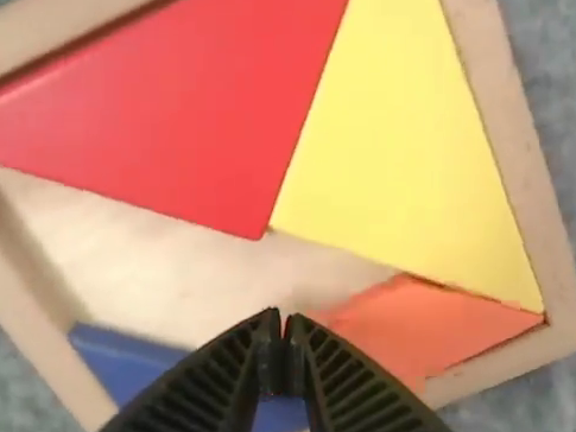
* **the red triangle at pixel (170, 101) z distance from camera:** 11.1 cm
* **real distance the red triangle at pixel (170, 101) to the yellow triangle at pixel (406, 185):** 5.3 cm
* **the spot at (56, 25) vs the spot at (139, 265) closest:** the spot at (56, 25)
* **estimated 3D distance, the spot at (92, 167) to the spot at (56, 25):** 2.8 cm
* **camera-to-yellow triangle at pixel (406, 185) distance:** 11.8 cm
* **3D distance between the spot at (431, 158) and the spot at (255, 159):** 3.8 cm
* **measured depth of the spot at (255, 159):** 11.5 cm
